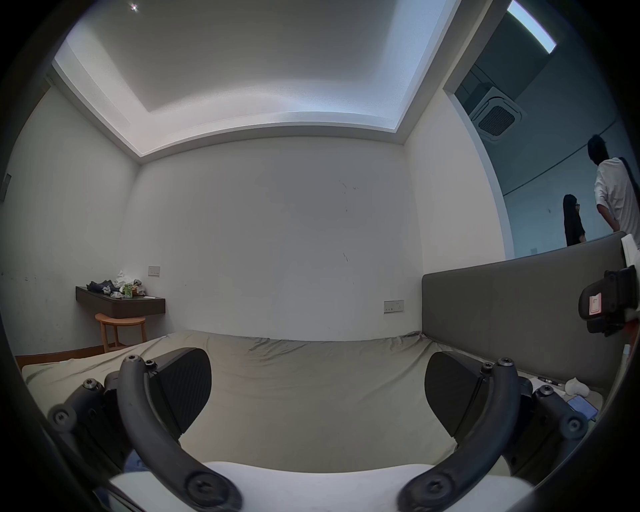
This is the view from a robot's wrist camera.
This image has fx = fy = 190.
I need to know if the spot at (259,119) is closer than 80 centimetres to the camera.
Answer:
No.
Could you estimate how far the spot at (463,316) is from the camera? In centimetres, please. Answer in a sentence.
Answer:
The camera sees the spot at (463,316) at a depth of 86.5 centimetres.
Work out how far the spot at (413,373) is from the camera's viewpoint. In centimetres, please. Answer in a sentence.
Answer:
Along the camera's viewing axis, the spot at (413,373) is 71.1 centimetres out.
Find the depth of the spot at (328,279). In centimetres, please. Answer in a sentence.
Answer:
The distance between the lens and the spot at (328,279) is 142.3 centimetres.
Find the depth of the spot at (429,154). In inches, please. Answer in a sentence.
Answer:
From where the picture was taken, the spot at (429,154) is about 49.4 inches away.
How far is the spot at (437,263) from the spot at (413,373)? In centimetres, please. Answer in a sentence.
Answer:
The straight-line distance between the spot at (437,263) and the spot at (413,373) is 86.9 centimetres.
